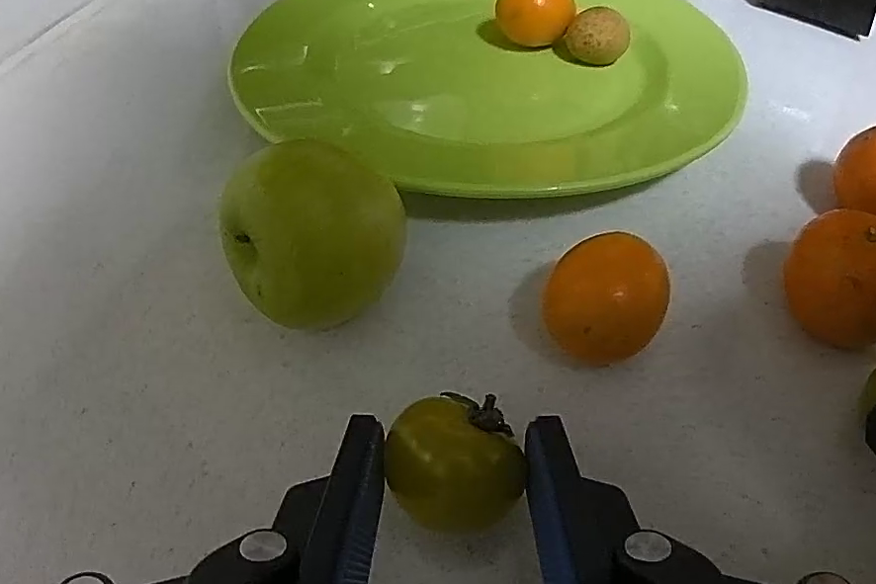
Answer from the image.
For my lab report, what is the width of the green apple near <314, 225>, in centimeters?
approx. 5 cm
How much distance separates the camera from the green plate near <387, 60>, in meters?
approx. 0.26 m
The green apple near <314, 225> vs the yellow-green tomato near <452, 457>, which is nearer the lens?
the yellow-green tomato
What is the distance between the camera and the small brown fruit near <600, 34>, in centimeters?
approx. 24 cm
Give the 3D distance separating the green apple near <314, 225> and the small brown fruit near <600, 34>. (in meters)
approx. 0.17 m
